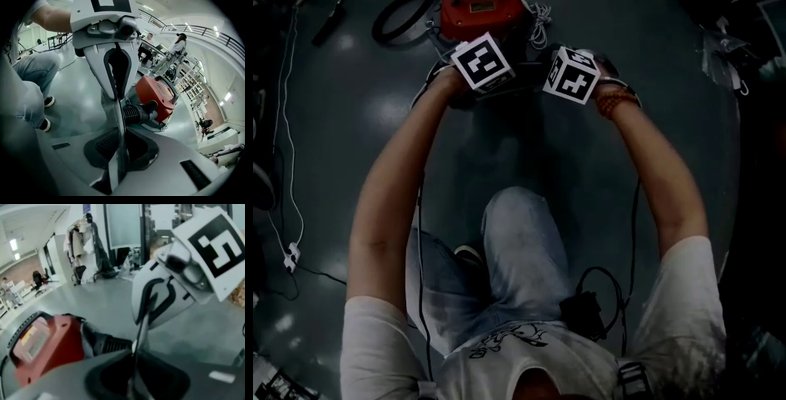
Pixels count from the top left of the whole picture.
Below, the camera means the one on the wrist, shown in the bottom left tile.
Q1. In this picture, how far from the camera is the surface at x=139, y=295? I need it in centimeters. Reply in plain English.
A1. The surface at x=139, y=295 sits 12.6cm from the camera.

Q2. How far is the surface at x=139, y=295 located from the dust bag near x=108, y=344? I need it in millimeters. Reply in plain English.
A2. The Euclidean distance from the surface at x=139, y=295 to the dust bag near x=108, y=344 measures 107mm.

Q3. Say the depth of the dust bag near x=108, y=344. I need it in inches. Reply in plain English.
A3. The z-distance from the camera to the dust bag near x=108, y=344 is 5.7in.

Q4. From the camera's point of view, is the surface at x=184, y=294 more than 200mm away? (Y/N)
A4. N.

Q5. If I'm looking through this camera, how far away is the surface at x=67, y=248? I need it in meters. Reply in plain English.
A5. The surface at x=67, y=248 appears at a camera distance of 1.702m.

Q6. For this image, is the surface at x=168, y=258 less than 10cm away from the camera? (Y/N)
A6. Y.

